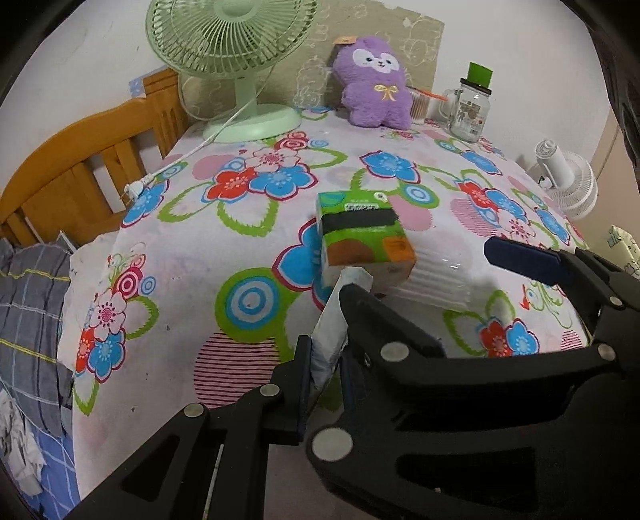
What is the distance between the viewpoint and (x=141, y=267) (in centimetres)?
16.4

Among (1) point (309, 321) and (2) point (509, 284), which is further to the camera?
(2) point (509, 284)

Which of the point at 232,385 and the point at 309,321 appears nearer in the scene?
the point at 232,385

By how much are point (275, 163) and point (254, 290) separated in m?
0.18

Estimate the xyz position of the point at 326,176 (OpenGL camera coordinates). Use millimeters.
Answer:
(4, 111, -249)

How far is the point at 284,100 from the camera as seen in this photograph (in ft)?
1.35

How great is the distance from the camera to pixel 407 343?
0.06m

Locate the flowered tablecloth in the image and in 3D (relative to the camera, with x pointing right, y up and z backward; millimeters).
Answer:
[240,224], at (-70, 47, -198)

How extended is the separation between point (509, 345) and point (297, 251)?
17.9 cm

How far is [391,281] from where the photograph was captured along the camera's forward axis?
148 mm

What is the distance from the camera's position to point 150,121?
32.5 centimetres

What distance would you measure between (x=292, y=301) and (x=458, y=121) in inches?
19.74

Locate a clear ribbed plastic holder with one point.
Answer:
[436, 280]

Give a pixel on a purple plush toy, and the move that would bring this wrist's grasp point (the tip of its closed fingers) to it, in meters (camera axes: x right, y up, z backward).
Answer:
[376, 84], offset (0.091, 0.365, -0.182)

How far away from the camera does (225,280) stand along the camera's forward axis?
164 mm

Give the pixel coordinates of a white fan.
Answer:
(568, 180)

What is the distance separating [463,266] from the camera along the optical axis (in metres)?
0.18

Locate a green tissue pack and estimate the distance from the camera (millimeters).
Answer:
[362,236], 142 millimeters

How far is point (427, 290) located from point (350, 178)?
0.15m

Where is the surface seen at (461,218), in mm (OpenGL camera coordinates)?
(145, 64, -223)

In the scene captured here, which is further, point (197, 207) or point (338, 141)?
point (338, 141)

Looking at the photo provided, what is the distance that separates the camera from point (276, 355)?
13.5 cm

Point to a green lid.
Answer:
(480,75)
